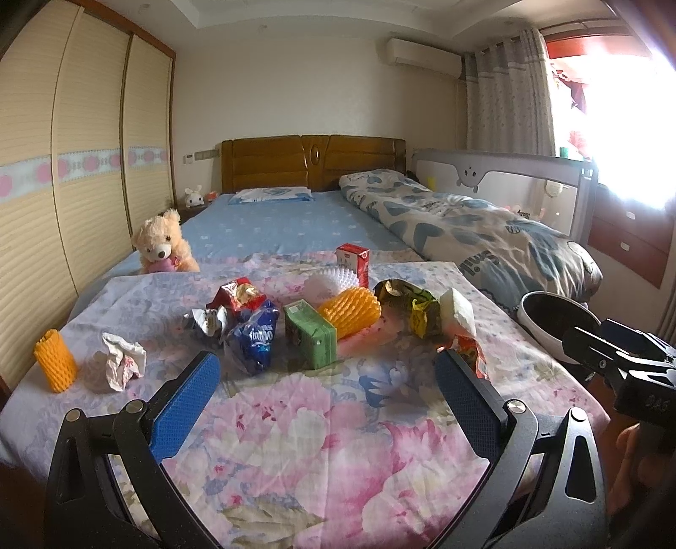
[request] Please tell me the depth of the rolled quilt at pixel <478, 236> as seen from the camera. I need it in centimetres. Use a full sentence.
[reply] The depth of the rolled quilt at pixel <478, 236> is 72.9 centimetres.
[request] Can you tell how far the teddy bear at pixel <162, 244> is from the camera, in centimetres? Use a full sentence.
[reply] Seen from the camera, the teddy bear at pixel <162, 244> lies at a depth of 54.7 centimetres.
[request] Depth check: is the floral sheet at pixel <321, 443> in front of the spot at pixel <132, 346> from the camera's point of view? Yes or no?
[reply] yes
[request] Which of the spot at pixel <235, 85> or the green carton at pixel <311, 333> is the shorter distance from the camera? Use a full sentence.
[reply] Looking at the spot at pixel <235, 85> and the green carton at pixel <311, 333>, the camera sits closer to the green carton at pixel <311, 333>.
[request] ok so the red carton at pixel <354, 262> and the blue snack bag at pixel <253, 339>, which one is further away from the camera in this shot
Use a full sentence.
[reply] Checking the red carton at pixel <354, 262> against the blue snack bag at pixel <253, 339>, the farther from the camera turns out to be the red carton.
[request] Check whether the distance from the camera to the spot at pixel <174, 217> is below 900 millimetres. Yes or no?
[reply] yes
